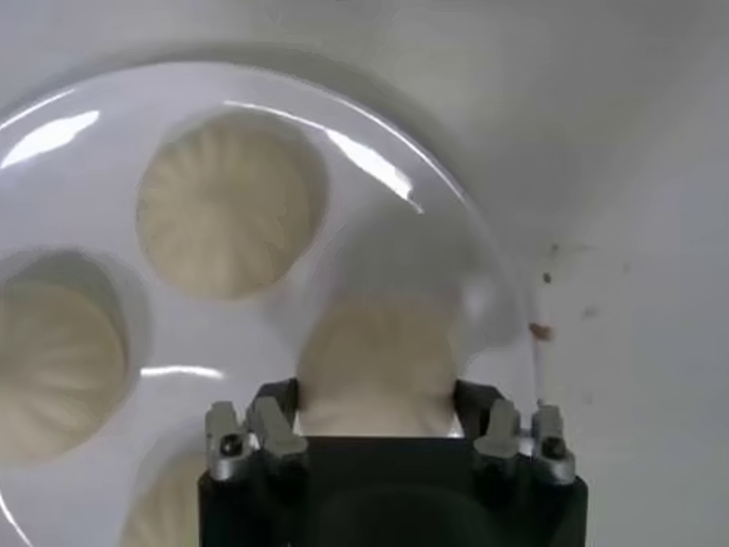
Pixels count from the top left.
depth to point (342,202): 247 mm
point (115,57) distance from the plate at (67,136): 50 mm
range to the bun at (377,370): 225 mm
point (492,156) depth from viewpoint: 264 mm
